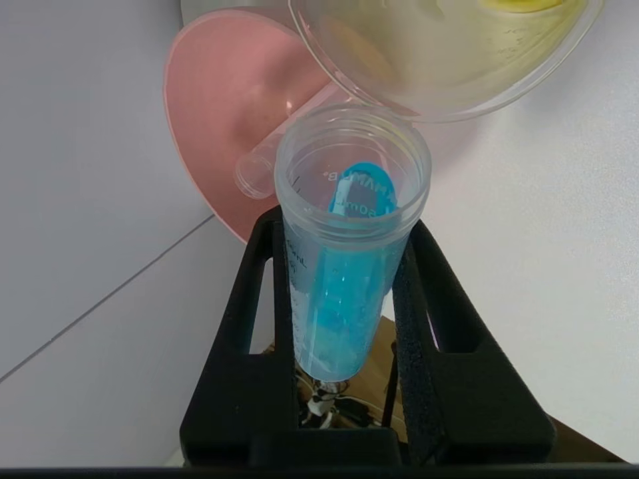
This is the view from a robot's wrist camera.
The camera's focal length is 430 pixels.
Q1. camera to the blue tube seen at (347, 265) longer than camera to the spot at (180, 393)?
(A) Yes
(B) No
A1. (B) No

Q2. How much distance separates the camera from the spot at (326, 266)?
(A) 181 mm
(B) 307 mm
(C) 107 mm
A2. (C) 107 mm

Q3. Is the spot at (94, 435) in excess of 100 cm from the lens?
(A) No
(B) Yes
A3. (A) No

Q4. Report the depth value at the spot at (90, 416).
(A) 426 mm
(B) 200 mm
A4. (A) 426 mm

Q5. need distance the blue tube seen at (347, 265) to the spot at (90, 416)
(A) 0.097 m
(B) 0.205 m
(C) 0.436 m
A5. (C) 0.436 m

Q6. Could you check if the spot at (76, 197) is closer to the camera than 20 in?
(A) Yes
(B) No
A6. (A) Yes

